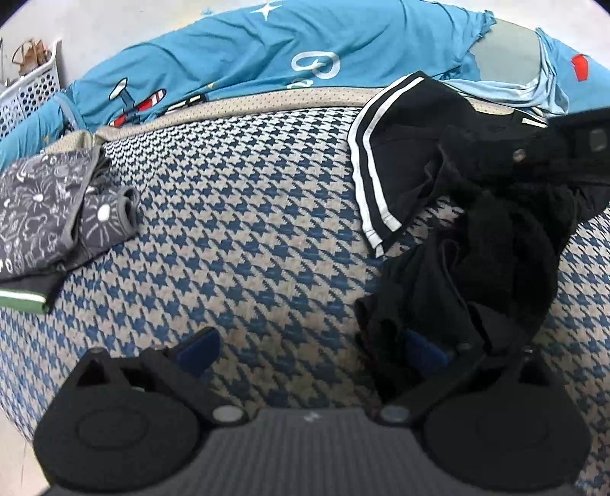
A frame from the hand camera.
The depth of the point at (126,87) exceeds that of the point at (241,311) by 0.198m.
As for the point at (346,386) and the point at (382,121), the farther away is the point at (382,121).
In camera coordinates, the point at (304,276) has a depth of 0.205m.
